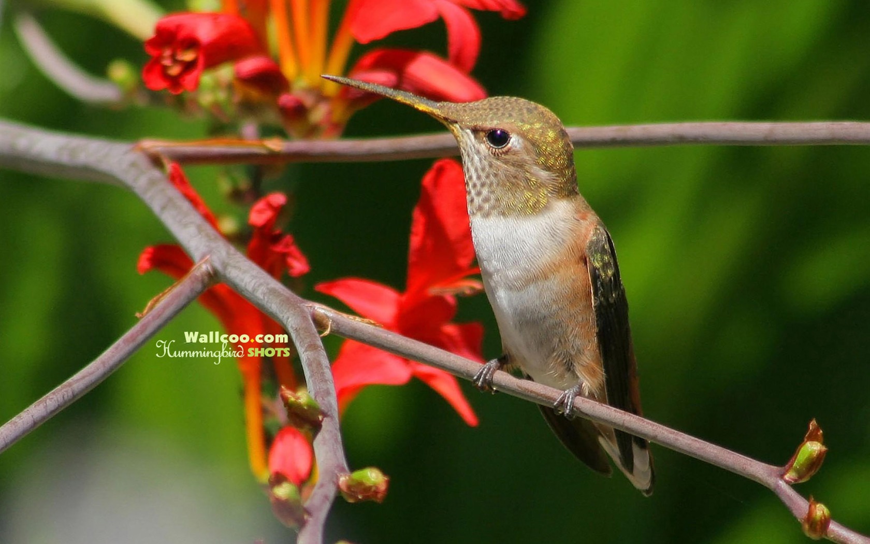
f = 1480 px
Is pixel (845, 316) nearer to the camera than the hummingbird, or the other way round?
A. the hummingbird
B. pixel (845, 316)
A
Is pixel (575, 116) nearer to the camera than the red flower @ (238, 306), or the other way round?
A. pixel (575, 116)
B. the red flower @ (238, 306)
B
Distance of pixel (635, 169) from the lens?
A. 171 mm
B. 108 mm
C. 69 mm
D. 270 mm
D
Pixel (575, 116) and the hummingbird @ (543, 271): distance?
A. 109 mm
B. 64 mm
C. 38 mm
B
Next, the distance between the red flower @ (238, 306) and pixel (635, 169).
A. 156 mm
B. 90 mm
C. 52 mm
B
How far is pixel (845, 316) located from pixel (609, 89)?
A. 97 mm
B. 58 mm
B
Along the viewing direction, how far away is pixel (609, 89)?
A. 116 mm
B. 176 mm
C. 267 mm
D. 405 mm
C
